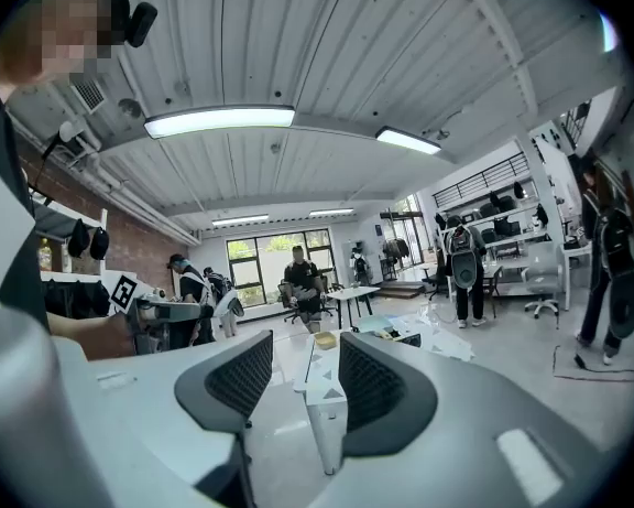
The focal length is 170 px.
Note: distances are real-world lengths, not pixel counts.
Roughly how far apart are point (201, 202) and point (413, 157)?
406.0cm

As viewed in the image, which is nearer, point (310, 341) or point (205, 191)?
point (310, 341)

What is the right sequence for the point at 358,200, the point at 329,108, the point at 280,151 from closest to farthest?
the point at 329,108
the point at 280,151
the point at 358,200

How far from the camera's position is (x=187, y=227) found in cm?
369.9

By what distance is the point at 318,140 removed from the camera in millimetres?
1992

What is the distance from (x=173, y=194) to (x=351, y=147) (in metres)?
3.02

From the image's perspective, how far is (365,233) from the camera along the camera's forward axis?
204.28 inches

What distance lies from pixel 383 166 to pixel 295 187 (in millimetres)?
1776

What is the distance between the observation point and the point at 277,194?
3272 mm

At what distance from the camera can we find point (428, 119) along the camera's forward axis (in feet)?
5.60

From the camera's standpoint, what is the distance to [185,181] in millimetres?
1935

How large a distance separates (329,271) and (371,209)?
2220 millimetres

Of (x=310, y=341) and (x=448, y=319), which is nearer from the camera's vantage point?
(x=310, y=341)

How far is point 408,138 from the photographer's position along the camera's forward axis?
1.63 meters

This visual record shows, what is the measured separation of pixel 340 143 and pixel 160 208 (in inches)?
136.26

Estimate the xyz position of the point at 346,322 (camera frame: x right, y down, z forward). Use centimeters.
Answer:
(59.1, 136.2, 320.4)

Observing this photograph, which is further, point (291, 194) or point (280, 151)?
point (291, 194)

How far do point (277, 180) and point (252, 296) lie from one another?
340.7cm

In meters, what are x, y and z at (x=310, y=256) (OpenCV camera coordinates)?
(-0.180, 0.065, 4.964)

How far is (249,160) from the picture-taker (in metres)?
2.06

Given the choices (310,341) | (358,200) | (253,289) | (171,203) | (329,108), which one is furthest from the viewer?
(253,289)

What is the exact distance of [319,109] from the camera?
58.35 inches

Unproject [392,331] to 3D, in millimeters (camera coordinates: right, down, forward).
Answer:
(362, 366, 728)
